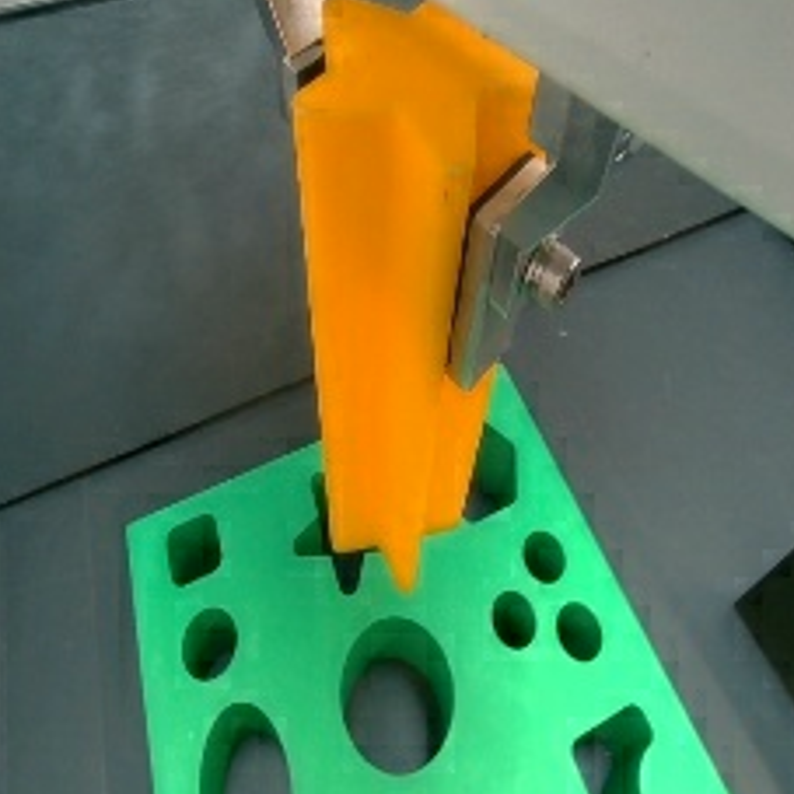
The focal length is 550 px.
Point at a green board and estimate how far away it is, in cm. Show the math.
Pixel: (257, 687)
Opposite edges: (142, 650), (625, 599)
Apparent size = √((625 - 142)² + (650 - 599)²) = 486 px
True size ≈ 23.6 cm
Distance = focal length · true size / apparent size = 550 · 23.6 / 486 = 26.7 cm
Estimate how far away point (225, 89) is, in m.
0.35
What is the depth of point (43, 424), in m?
0.34
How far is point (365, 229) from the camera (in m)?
0.14
